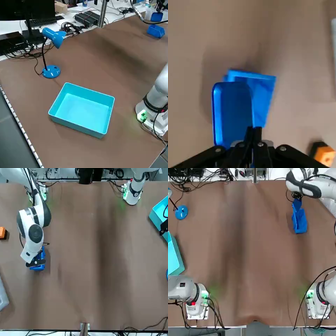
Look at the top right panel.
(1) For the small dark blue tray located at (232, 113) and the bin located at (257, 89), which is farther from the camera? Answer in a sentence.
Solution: Of the pair the small dark blue tray located at (232, 113) and the bin located at (257, 89), the one farther out is the bin.
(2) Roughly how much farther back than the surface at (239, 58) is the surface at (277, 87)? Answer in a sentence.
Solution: The offset in depth of the surface at (277, 87) relative to the surface at (239, 58) is 2.4 inches.
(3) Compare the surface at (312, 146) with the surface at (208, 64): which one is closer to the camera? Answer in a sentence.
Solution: Of the surface at (312, 146) and the surface at (208, 64), the one in front from the camera's view is the surface at (208, 64).
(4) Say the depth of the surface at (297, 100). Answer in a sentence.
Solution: The surface at (297, 100) lies at roughly 18.2 inches from the camera.
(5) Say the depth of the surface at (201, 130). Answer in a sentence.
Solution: The surface at (201, 130) appears at a camera distance of 15.2 inches.
